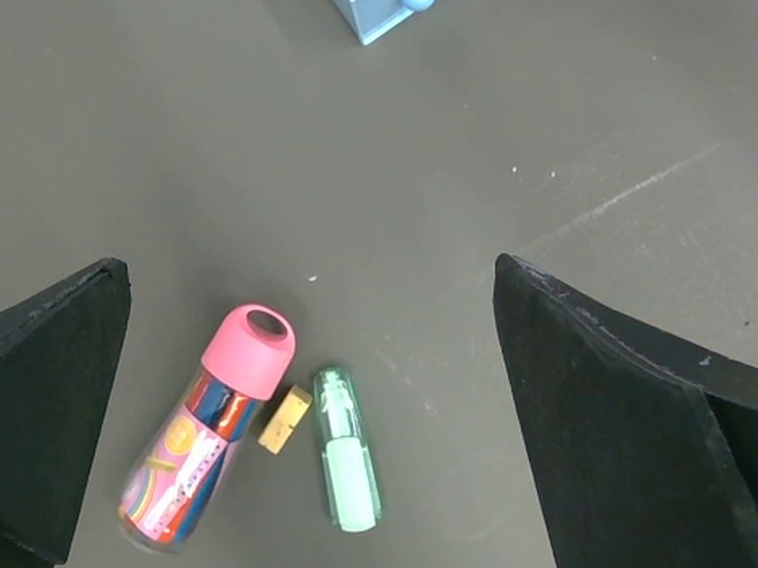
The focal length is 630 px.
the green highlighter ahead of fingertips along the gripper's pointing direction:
1 cm.
